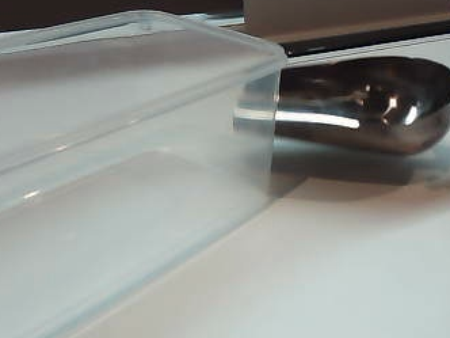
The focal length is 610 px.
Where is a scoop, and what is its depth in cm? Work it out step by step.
Pixel: (391, 105)
Edge pixels: (402, 154), (412, 58)
Size in pixels = √((412 - 402)² + (154 - 58)²) = 97 px
Actual size ≈ 6.8 cm
Distance from the camera = focal length · actual size / size in pixels = 610 · 6.8 / 97 = 42.8 cm
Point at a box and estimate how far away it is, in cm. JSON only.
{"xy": [30, 173], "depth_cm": 26.1}
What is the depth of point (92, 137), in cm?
27.2
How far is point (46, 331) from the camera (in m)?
0.319
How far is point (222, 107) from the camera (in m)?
0.340
